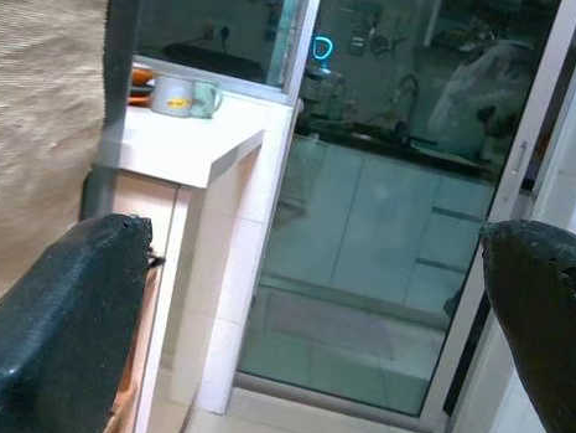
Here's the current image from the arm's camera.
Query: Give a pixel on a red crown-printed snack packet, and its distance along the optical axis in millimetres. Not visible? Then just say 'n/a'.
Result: n/a
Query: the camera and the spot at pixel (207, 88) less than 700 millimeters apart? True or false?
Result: false
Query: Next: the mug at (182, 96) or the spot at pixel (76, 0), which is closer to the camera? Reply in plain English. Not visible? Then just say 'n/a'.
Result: Checking the mug at (182, 96) against the spot at pixel (76, 0), the one with less depth is the spot at pixel (76, 0).
